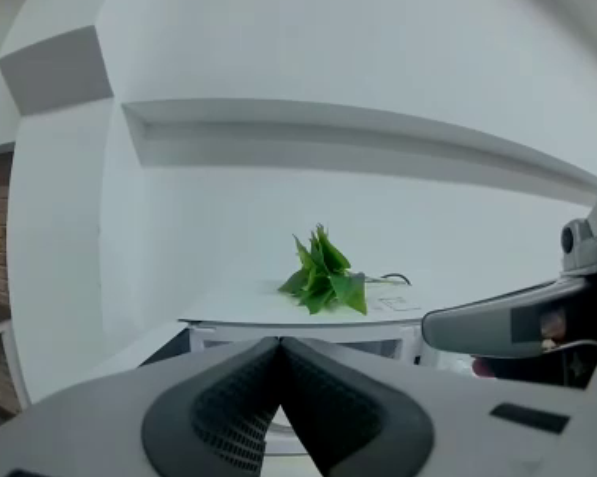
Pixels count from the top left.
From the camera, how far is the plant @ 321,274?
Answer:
Somewhere near 36.5 cm.
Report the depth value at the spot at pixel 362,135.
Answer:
Approximately 75.9 cm.
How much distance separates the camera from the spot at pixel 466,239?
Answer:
I'd estimate 82.8 cm.
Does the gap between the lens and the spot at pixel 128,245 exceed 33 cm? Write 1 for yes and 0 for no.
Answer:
1
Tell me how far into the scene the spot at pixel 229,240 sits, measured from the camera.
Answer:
The spot at pixel 229,240 sits about 71.1 cm away.
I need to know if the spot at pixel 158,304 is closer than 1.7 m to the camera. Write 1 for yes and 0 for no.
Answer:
1
